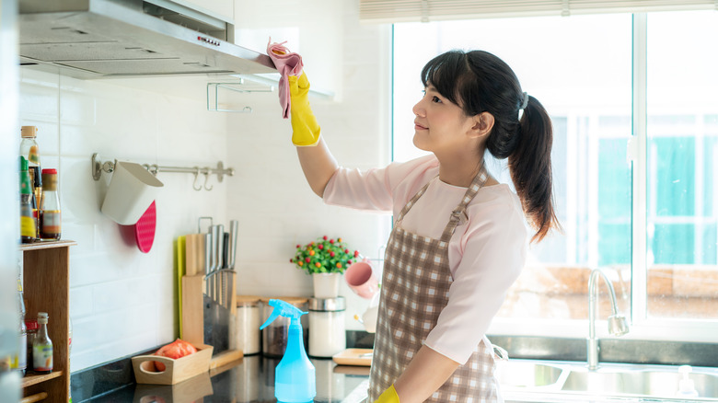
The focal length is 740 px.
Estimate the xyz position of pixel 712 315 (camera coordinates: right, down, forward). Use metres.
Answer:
(1.13, 0.36, 2.35)

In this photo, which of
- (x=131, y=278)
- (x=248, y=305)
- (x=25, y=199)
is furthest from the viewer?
(x=248, y=305)

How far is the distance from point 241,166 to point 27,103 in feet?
3.31

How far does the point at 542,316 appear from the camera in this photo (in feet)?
8.28

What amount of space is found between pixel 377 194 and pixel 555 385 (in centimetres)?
89

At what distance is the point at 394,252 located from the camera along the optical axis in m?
1.54

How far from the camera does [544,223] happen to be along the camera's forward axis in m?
1.49

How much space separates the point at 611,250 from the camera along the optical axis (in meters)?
2.46

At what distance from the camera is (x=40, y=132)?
170cm

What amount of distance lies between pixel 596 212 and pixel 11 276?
2.17 m

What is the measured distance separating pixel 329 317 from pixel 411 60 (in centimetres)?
93

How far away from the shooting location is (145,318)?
2.13 m

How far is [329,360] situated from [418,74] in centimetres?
102

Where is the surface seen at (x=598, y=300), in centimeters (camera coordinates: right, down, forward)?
(81, 34, 249)

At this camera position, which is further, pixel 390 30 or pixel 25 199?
pixel 390 30

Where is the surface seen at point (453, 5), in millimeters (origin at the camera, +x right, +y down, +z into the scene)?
(302, -628, 2350)

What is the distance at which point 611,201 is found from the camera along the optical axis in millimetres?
2449

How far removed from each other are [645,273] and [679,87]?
2.02 ft

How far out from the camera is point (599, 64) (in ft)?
8.03

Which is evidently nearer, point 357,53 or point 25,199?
point 25,199

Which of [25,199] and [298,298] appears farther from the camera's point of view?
[298,298]

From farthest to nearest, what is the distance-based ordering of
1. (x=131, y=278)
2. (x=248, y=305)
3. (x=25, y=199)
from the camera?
(x=248, y=305), (x=131, y=278), (x=25, y=199)

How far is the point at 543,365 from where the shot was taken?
7.68 feet
